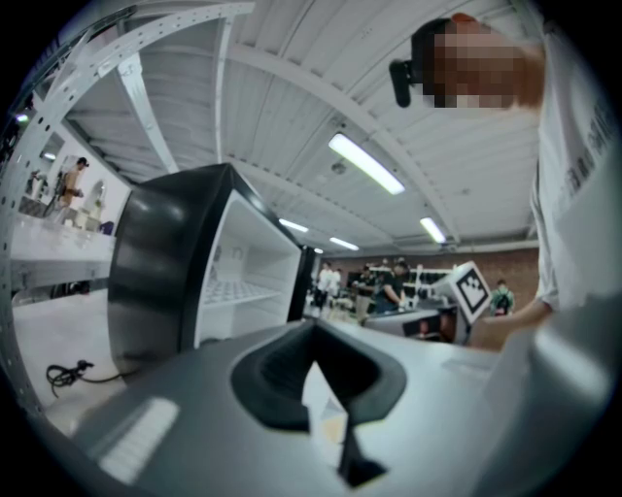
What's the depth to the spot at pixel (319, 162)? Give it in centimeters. approx. 217.1 cm
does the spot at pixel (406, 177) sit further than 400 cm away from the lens no
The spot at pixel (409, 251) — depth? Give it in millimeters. approx. 4106 mm
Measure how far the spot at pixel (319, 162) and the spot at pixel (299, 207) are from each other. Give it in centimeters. approx. 162.2 cm
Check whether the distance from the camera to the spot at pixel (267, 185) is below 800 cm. yes
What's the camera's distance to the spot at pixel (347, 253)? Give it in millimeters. approx. 5043 mm
